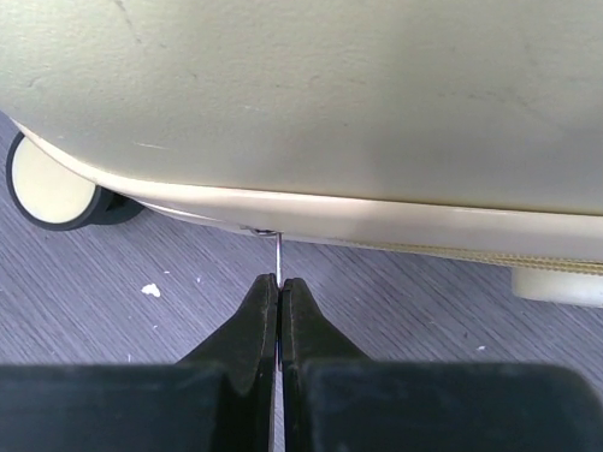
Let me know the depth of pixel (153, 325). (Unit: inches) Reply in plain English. Seen from the camera, pixel (153, 325) lies at a depth of 9.9 inches.
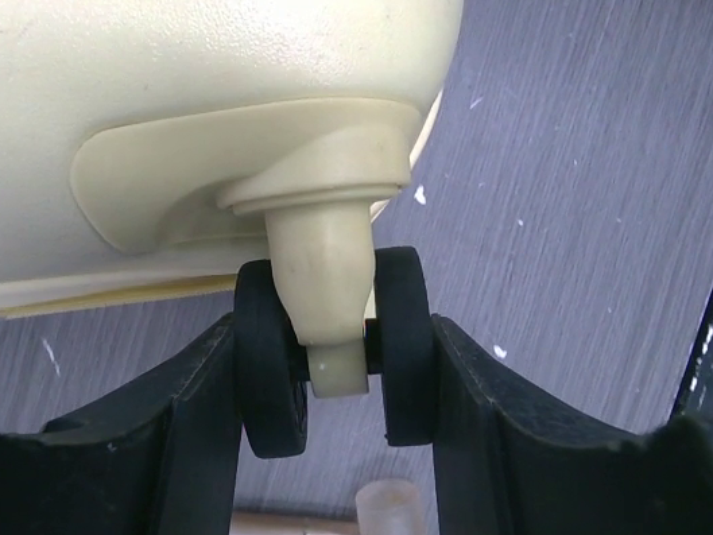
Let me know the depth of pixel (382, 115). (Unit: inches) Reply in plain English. Seen from the camera, pixel (382, 115) lies at a depth of 4.0 inches.
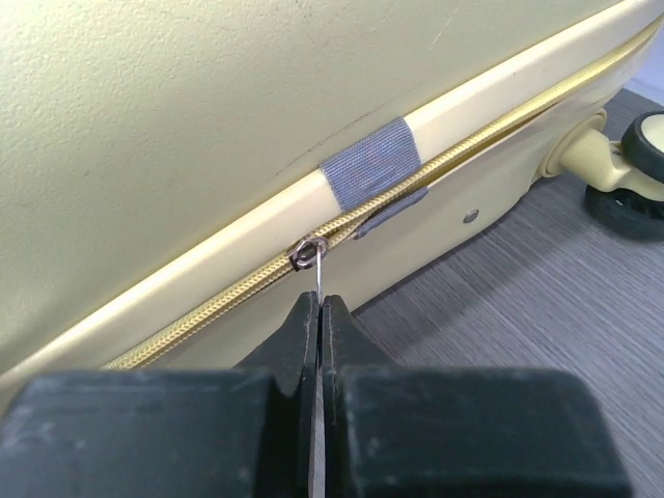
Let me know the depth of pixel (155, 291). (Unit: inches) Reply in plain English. Seen from the camera, pixel (155, 291) lies at a depth of 4.8 inches.
